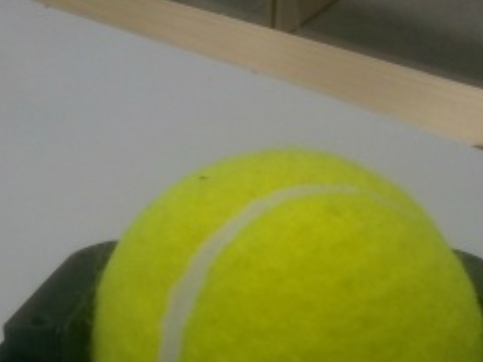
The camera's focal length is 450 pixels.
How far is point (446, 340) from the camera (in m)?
0.064
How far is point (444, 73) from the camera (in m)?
1.560
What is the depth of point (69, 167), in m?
0.233
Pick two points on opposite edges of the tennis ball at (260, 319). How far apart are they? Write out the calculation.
True size ≈ 6.0 cm
Edges: (96, 319), (481, 319)
Apparent size = 481 - 96 = 385 px
